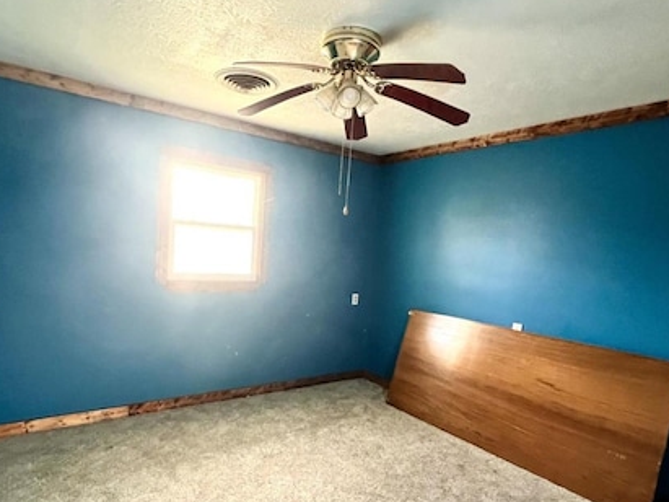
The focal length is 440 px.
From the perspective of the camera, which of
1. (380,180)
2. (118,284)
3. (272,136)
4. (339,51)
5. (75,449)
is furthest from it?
(380,180)

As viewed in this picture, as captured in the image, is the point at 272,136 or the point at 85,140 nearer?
the point at 85,140

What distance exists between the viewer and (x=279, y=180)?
4119mm

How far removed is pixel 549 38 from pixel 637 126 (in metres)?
1.36

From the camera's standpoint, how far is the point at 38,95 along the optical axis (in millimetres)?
2926

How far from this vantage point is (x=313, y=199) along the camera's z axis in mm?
4366

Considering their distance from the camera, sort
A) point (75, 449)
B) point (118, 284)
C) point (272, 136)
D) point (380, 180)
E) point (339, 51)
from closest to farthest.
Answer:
point (339, 51) → point (75, 449) → point (118, 284) → point (272, 136) → point (380, 180)

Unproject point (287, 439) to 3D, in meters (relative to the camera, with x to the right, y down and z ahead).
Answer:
(-0.35, 1.39, 3.10)

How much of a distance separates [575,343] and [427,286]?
146 cm

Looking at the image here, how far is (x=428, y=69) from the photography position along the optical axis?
6.17 ft

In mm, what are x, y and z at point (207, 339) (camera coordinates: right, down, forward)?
(-1110, 778, 3710)

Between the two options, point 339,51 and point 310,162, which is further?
point 310,162

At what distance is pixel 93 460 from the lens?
8.43 feet

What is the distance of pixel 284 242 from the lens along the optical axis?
13.7 ft

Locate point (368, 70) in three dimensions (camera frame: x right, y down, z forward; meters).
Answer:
(0.15, -0.82, 2.12)

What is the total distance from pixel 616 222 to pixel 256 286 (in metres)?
2.83

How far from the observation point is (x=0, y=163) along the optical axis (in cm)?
281

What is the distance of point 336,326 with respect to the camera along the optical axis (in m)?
4.59

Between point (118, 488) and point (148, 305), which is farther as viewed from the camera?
point (148, 305)

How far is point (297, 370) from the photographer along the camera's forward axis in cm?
431

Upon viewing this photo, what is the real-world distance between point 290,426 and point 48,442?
5.52 feet

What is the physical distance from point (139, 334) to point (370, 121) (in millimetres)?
2469

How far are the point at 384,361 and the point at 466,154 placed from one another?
87.0 inches
